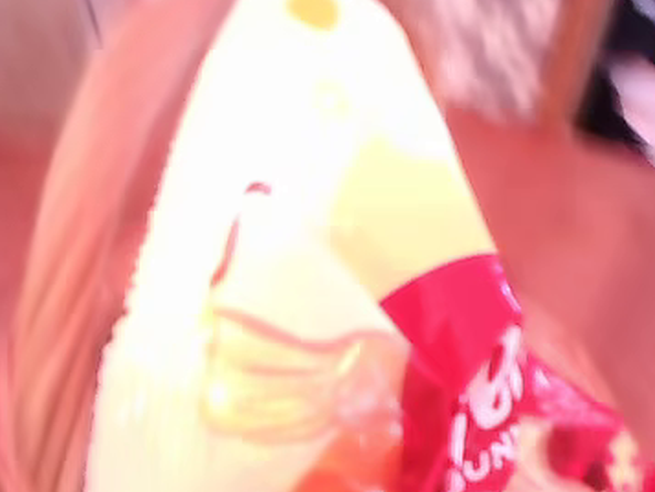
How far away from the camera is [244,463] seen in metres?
0.11

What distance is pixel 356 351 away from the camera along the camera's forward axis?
0.12 meters

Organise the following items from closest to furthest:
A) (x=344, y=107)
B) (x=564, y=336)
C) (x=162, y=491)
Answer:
(x=162, y=491), (x=344, y=107), (x=564, y=336)

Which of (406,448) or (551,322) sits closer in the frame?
(406,448)

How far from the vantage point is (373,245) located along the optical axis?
5.56 inches

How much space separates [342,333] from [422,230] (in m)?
0.03

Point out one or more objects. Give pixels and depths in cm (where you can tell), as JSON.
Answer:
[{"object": "pale yellow pouch", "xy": [266, 351], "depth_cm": 12.3}, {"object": "red bag", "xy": [543, 459]}]

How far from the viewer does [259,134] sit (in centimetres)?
14.0

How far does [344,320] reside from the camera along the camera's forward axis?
0.13m

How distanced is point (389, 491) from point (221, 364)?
0.03m

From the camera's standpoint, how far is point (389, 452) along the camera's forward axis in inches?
4.54

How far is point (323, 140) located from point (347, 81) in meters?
0.01

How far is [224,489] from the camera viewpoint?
11.1 centimetres

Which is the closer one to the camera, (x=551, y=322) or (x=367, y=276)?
(x=367, y=276)

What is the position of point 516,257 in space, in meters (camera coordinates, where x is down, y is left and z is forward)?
(0.007, -0.118, 0.513)

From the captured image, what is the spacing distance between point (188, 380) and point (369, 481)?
0.03 m

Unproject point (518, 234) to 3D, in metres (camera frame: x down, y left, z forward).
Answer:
(-0.008, -0.123, 0.532)

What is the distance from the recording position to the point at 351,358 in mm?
124
